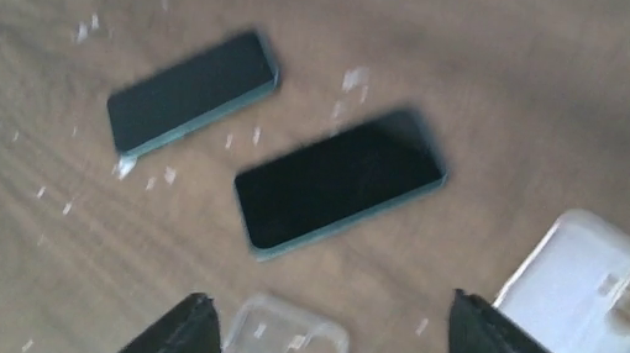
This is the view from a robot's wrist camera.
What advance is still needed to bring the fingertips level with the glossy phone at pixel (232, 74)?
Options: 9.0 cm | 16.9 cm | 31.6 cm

31.6 cm

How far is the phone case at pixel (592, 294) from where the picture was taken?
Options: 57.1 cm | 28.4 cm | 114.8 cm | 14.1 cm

28.4 cm

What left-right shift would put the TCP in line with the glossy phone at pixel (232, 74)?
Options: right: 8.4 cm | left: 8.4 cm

left: 8.4 cm

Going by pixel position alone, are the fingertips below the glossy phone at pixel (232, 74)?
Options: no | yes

yes

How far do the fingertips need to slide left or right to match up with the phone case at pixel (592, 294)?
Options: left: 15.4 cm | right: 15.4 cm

right: 15.4 cm

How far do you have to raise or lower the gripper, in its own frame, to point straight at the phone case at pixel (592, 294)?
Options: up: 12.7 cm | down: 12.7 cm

down: 12.7 cm

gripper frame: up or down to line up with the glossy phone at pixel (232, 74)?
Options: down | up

down

